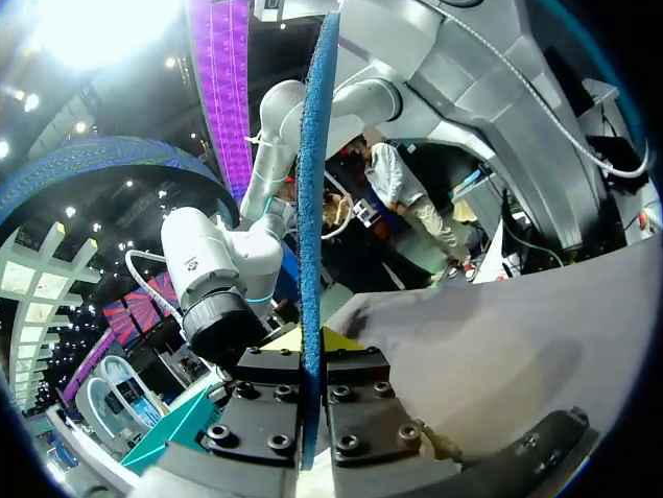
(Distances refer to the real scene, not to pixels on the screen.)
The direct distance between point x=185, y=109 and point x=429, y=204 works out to 5.2 metres.
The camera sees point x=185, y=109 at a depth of 3.4 metres.
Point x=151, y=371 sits 4.6 metres from the camera.
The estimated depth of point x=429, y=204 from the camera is 1.7 metres.
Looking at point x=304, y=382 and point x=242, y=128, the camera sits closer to point x=304, y=382.
